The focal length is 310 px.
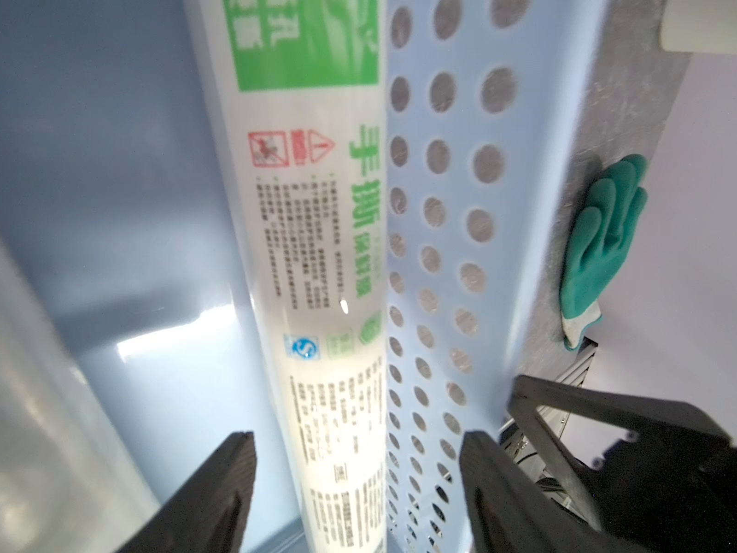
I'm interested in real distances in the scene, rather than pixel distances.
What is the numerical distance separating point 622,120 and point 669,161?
0.158 m

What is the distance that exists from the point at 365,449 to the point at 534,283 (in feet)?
0.267

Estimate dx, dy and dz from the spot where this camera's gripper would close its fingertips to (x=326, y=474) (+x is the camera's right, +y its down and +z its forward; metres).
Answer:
(-0.011, 0.021, 0.021)

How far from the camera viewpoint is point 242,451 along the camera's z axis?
86 millimetres

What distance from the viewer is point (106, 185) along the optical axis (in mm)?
84

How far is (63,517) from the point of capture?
0.365 feet

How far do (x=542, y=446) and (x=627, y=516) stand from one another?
0.123 ft

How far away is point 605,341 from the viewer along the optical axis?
0.521 m

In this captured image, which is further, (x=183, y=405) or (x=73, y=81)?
(x=183, y=405)

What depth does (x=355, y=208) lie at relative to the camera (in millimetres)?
79

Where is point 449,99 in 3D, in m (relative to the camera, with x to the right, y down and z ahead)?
(0.020, -0.041, 0.078)

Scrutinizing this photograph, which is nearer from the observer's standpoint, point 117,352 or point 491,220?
point 491,220

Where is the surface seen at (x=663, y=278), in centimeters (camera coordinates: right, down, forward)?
(38.4, 0.2, 42.8)

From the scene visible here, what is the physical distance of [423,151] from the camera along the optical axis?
0.089 m

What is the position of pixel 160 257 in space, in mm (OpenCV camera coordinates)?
(-69, -6, 99)

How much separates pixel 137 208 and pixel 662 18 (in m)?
0.381

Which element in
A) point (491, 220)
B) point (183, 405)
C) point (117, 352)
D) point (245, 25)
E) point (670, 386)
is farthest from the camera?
point (670, 386)

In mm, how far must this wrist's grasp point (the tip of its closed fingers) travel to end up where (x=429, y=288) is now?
53

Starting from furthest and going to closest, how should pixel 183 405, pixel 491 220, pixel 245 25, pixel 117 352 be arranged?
pixel 183 405, pixel 117 352, pixel 491 220, pixel 245 25

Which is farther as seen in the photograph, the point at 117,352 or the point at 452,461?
the point at 452,461

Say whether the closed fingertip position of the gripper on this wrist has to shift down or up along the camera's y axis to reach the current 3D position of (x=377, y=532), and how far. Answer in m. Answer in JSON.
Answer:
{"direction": "down", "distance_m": 0.064}

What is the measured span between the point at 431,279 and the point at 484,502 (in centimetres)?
5.7

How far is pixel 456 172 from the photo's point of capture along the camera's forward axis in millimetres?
83

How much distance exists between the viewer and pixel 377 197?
83 millimetres

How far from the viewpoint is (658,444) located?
122 mm

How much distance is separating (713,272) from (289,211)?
1.732 feet

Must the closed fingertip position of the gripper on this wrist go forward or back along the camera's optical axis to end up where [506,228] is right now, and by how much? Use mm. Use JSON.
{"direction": "back", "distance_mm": 17}
